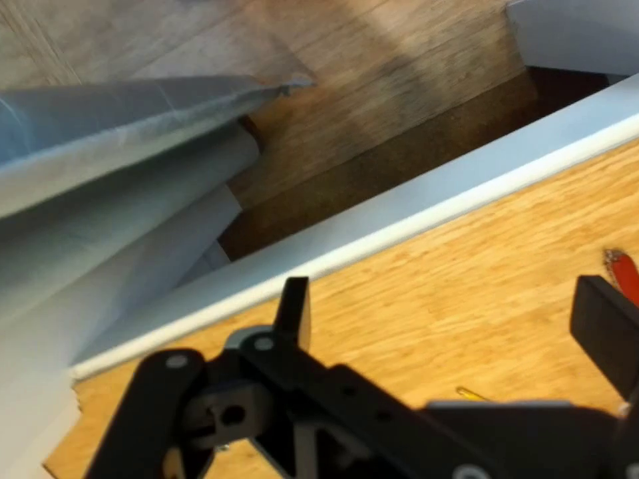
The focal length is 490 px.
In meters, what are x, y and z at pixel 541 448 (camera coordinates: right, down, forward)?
(0.039, 0.037, 0.083)

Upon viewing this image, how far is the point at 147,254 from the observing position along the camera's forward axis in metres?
0.749

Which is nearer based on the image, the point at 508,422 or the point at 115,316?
the point at 508,422

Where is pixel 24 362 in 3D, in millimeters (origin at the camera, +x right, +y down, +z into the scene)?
(-298, 125, 515)

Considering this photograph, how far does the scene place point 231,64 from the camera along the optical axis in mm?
1129

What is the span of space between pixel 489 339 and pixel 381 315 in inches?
4.64

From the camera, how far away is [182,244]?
85.0 cm

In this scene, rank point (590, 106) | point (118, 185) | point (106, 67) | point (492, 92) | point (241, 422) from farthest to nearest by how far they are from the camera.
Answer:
1. point (106, 67)
2. point (492, 92)
3. point (118, 185)
4. point (590, 106)
5. point (241, 422)

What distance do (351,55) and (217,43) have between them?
0.302 m

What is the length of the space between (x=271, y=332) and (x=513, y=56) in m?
1.099

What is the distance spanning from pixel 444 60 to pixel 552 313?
29.34 inches

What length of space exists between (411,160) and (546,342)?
2.350 feet

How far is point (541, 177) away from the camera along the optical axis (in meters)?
0.443

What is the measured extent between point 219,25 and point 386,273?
0.846m

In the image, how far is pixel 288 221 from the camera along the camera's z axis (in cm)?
124.7

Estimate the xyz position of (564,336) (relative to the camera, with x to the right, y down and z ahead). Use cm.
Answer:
(25.6, 10.2, 49.4)

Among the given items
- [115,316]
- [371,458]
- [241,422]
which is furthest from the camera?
[115,316]

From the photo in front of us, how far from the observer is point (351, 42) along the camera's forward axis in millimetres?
1078

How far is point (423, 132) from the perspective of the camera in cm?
112.5

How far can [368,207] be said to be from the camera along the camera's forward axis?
551mm

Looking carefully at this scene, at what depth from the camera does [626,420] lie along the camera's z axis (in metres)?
0.079

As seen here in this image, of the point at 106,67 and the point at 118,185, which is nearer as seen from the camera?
the point at 118,185

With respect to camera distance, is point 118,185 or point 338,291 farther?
point 118,185
